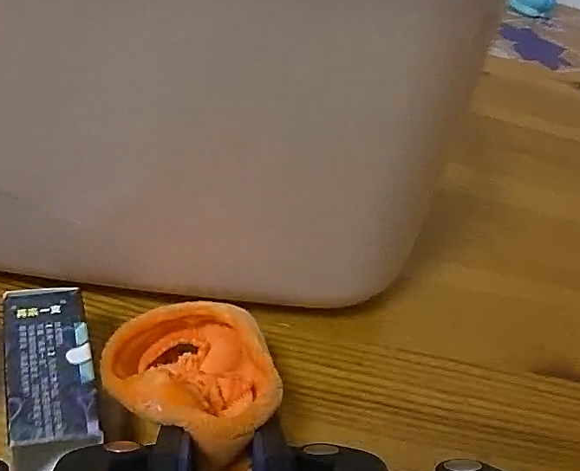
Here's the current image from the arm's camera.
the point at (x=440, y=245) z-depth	25 cm.
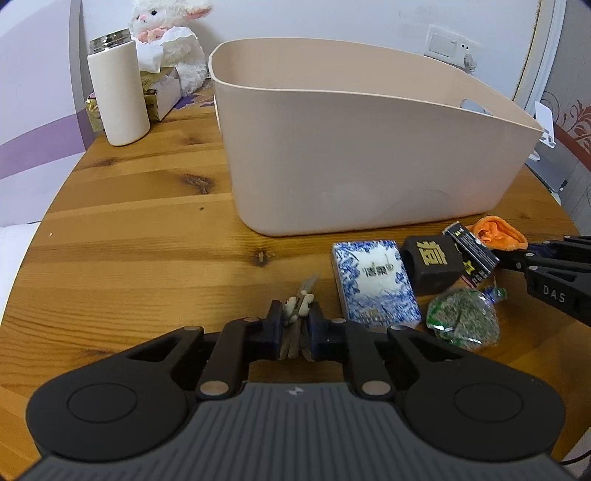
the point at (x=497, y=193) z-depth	21 cm.
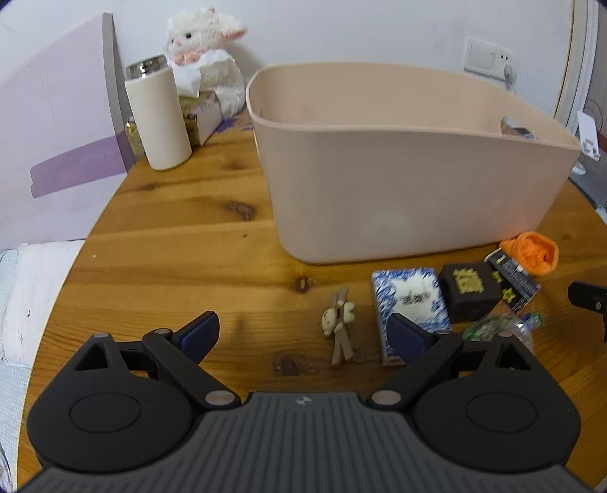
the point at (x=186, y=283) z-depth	21 cm.
